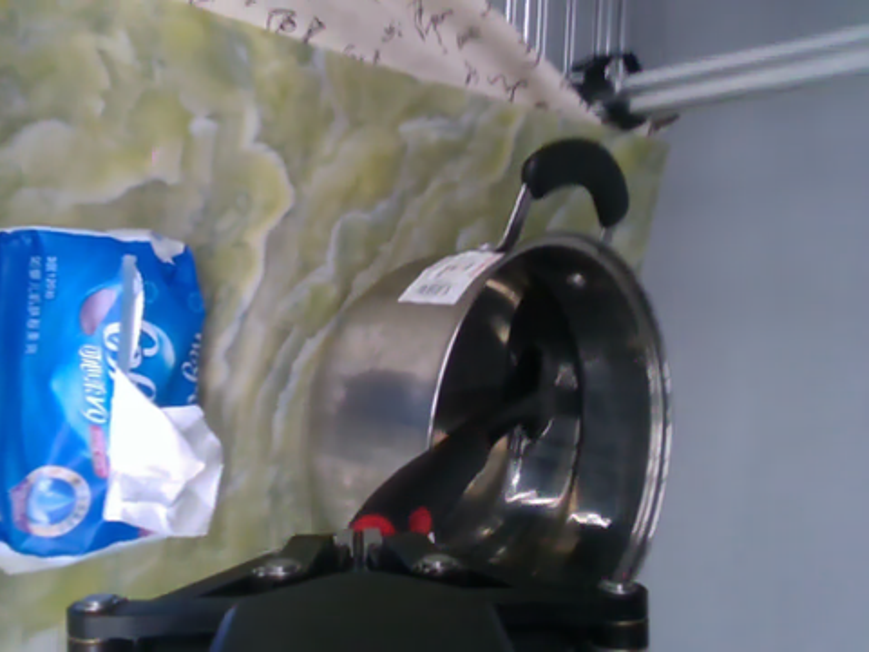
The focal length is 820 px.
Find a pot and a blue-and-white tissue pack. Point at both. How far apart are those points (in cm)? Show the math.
Pot: at (547, 515), depth ≈ 56.2 cm
Blue-and-white tissue pack: at (85, 441), depth ≈ 35.8 cm
Difference in the image plane ≈ 25.8 cm
Depth difference = 56.2 - 35.8 = 20.4 cm
Straight-line distance = √(difference in the image plane² + depth difference²) = √(25.8² + 20.4²) = 32.9 cm
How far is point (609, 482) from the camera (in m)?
0.559
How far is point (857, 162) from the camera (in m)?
0.757
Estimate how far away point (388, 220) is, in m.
0.540
